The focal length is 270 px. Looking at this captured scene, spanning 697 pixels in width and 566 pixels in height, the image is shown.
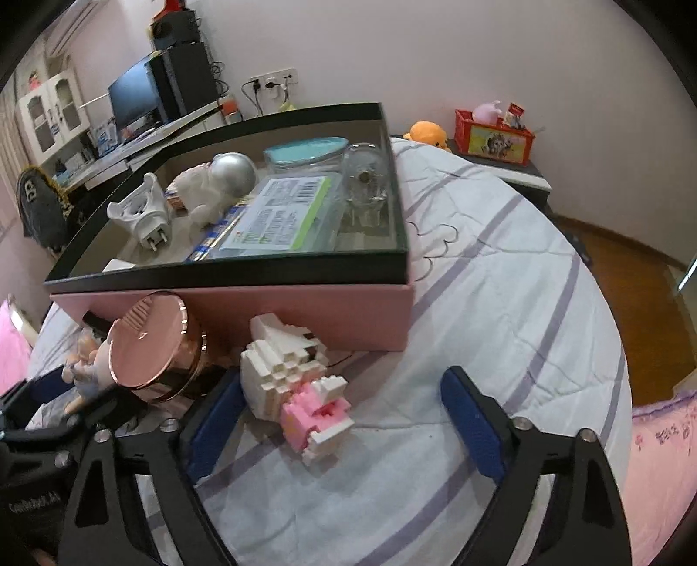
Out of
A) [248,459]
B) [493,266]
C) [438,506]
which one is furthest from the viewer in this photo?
[493,266]

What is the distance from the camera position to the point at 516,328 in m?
0.117

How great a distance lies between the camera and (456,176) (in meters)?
0.209

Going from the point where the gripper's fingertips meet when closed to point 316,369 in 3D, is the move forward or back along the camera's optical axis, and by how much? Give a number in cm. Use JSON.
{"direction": "back", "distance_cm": 4.1}

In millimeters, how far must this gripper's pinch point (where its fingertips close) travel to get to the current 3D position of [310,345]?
45

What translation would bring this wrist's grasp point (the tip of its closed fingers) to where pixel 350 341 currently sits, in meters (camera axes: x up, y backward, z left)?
(0.018, 0.014, -0.002)

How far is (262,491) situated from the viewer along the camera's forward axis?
3.39 inches

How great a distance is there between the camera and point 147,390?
0.073 m

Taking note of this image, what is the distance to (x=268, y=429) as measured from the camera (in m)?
0.104

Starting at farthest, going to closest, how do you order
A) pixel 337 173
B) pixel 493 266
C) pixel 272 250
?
pixel 337 173, pixel 493 266, pixel 272 250

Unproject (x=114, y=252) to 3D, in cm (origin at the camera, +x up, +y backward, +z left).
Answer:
(4.7, -19.9, 23.6)

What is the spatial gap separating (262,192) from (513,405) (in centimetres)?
18.1

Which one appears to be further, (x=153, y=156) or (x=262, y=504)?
(x=153, y=156)

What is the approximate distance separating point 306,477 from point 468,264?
14.0 cm

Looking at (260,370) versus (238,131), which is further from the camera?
(238,131)

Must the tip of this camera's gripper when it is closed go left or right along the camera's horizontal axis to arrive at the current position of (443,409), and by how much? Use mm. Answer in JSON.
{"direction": "right", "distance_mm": 41}

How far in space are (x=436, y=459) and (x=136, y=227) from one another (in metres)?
0.259

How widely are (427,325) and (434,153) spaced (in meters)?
0.211

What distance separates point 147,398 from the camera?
3.05 inches

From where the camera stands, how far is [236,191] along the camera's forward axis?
18.6cm

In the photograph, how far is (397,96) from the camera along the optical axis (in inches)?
37.16

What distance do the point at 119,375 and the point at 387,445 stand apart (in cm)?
11.0

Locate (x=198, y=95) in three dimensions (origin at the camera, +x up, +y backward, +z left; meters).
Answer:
(0.934, -0.833, 0.668)

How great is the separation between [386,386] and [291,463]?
5.2 cm

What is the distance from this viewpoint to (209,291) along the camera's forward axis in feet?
0.312

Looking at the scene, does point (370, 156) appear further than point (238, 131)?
No

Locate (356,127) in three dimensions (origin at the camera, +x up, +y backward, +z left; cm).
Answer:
(17.6, -23.6, -1.4)
